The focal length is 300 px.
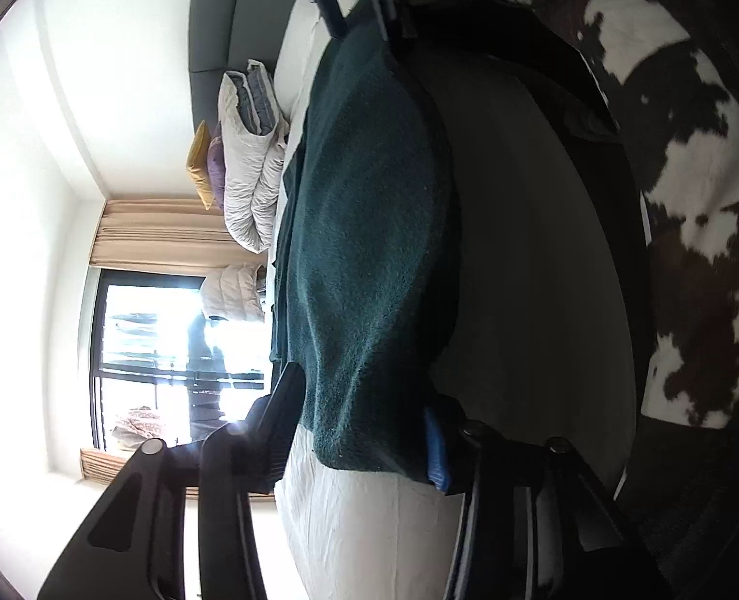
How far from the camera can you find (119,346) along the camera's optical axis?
7.922ft

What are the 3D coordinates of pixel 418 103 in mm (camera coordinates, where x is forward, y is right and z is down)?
(112, 23, -88)

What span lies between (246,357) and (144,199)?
217.5 cm

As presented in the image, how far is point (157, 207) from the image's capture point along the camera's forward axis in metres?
2.412

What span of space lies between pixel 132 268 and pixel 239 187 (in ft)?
6.266

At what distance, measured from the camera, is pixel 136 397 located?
2.602 meters

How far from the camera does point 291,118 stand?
1125mm

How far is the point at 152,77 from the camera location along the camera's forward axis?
46.94 inches

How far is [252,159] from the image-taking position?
115.5 centimetres

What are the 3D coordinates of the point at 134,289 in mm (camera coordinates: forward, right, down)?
(2438, -2475, -95)

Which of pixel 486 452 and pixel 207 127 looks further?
pixel 207 127

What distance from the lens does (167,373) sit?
2.345m

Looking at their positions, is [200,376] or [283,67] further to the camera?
[200,376]

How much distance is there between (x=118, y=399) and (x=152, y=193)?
241.3 centimetres

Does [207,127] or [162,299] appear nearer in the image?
[207,127]

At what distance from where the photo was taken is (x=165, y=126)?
5.436ft

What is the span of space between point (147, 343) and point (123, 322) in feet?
1.235
